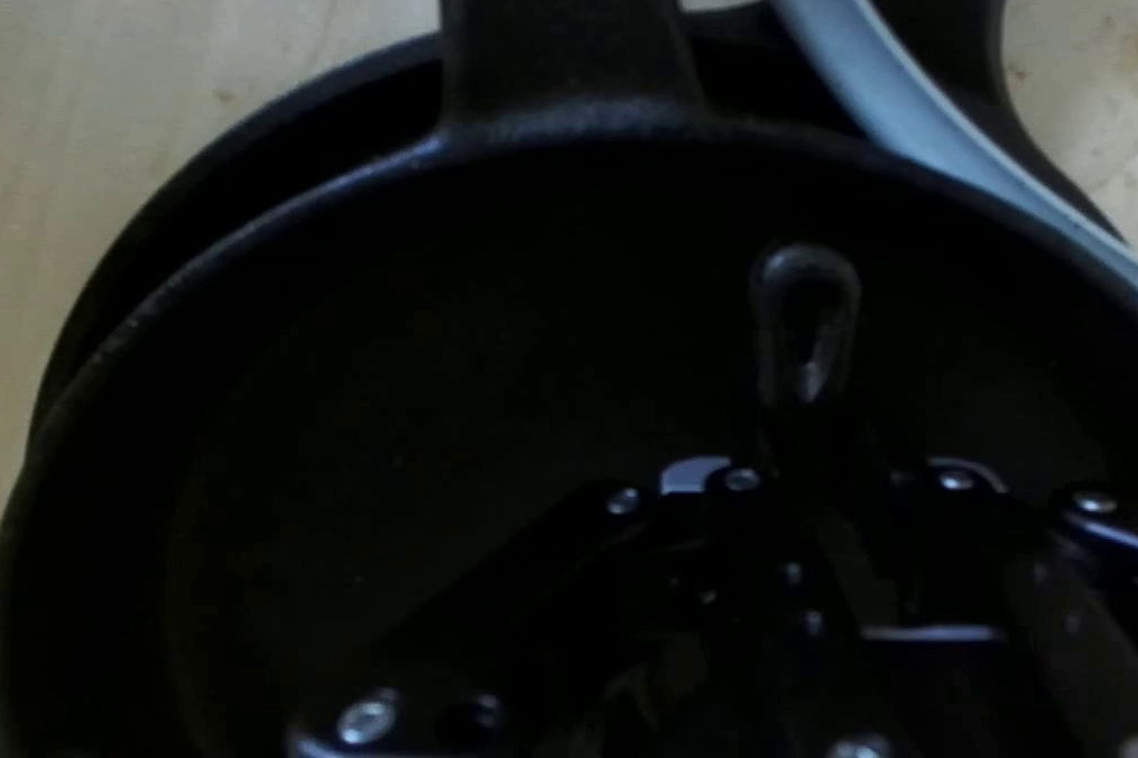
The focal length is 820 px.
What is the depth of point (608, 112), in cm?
12.5
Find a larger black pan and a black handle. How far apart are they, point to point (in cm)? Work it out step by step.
Larger black pan: at (446, 344), depth ≈ 17.0 cm
Black handle: at (562, 33), depth ≈ 12.3 cm
Difference in the image plane ≈ 5.4 cm
Depth difference = 17.0 - 12.3 = 4.7 cm
Total distance = √(difference in the image plane² + depth difference²) = √(5.4² + 4.7²) = 7.2 cm
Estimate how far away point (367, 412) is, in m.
0.173
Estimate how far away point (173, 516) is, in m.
0.172
